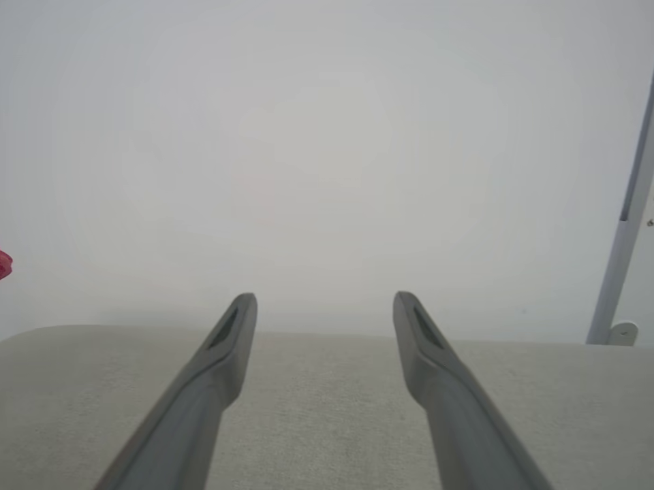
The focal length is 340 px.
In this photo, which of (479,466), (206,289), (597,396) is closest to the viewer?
(479,466)

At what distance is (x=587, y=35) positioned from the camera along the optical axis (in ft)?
1.41

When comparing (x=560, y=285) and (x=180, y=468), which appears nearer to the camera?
(x=180, y=468)

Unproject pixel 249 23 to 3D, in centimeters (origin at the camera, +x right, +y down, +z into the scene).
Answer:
(-10.9, -31.2, 49.3)

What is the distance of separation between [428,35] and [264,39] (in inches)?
8.84

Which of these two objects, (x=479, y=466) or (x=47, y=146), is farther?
(x=47, y=146)

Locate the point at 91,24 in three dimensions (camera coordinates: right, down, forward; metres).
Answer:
(-0.364, -0.342, 0.525)

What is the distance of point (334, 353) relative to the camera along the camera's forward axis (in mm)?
413

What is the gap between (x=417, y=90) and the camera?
0.48m

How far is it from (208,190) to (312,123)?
0.685 feet

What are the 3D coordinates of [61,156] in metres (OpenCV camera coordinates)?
(-0.479, -0.160, 0.602)

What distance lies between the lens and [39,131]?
1.948ft

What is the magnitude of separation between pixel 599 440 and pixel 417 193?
0.36 metres

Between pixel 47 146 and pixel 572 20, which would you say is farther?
pixel 47 146

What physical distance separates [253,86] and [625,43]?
486mm

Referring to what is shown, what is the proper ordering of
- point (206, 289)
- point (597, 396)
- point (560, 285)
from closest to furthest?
point (597, 396)
point (560, 285)
point (206, 289)

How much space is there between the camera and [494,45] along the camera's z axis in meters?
0.45

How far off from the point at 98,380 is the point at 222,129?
0.40 metres

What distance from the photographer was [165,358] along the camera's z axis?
0.43m

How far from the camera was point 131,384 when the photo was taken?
0.39 metres

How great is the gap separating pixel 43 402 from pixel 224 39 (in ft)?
1.76

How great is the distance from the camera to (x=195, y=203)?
23.15 inches

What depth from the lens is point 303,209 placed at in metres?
0.56
